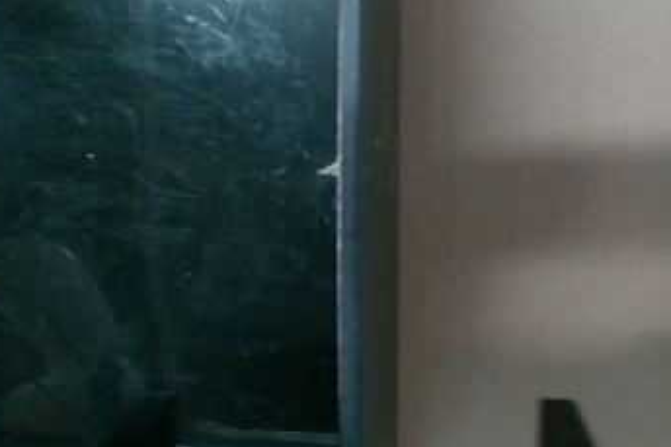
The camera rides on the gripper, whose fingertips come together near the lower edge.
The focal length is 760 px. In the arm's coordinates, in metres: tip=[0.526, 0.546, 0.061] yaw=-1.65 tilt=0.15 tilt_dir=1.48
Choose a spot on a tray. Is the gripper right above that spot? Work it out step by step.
Tray: pixel (355, 73)
Spot straight below the gripper: (372, 410)
Error right in the picture ≈ 0.009 m (measured parallel to the ground, though from here the point appears left of the landing spot)
Error up in the picture ≈ 0.077 m
Picture right, in the arm's axes = (cos(yaw), sin(yaw)) = (cos(-1.65), sin(-1.65)) = (-0.079, -0.997)
Picture up, in the arm's axes = (-sin(yaw), cos(yaw)) = (0.997, -0.079)
Move = error right * picture right + error up * picture up = 0.009 * (-0.079, -0.997) + 0.077 * (0.997, -0.079) = (0.076, -0.015) m
Goal = tip + move = (0.526, 0.546) + (0.076, -0.015) = (0.602, 0.531) m
Distance to move = sqrt(0.076^2 + (-0.015)^2) = 0.077 m
Lined up (within 0.02 m)? 0.077 >= 0.02, so no
